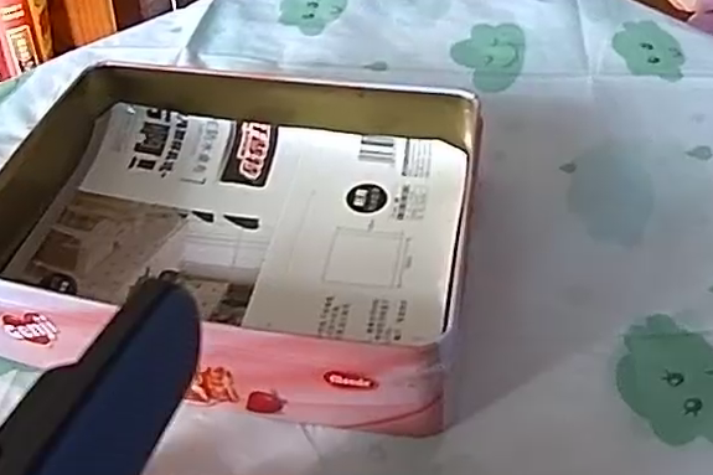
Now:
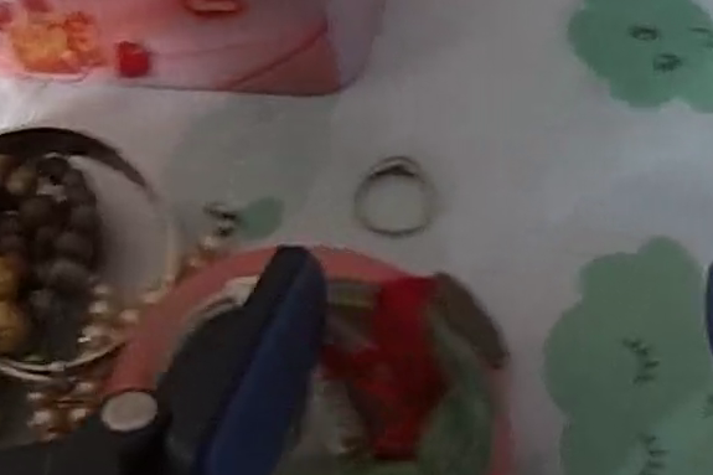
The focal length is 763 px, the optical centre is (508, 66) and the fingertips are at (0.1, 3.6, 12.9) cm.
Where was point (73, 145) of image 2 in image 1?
out of view
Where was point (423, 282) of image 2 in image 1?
out of view
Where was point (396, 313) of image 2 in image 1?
out of view
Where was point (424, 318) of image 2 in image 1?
out of view
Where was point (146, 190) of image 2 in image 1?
out of view
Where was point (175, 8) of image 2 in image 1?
[312, 378]
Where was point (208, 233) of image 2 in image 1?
out of view
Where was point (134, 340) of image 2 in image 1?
out of view
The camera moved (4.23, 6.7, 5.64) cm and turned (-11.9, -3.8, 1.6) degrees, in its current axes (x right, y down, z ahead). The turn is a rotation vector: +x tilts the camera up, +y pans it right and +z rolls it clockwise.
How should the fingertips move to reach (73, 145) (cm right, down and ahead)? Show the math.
Same point in image 1: out of view, so can't triangulate
Estimated depth ≈ 16.7 cm
Right of the camera ≈ -10.8 cm
Down from the camera ≈ 2.0 cm
Offset = (right, down, depth) - fingertips = (-10.8, 2.0, 16.7) - (0.1, 3.6, 12.9) = (-10.9, -1.6, 3.8) cm
Is that point where the fingertips would close? no
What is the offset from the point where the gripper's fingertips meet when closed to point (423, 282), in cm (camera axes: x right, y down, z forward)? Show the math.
Same point in image 1: out of view, so can't triangulate
Estimated depth ≈ 13.1 cm
Right of the camera = (x - centre x) · depth / focal length = (423 - 508) · 13.1 / 763 = -1.5 cm
Down from the camera = (y - centre y) · depth / focal length = (282 - 66) · 13.1 / 763 = 3.7 cm
Offset = (right, down, depth) - fingertips = (-1.5, 3.7, 13.1) - (0.1, 3.6, 12.9) = (-1.6, 0.1, 0.2) cm
Is that point where the fingertips would close? yes
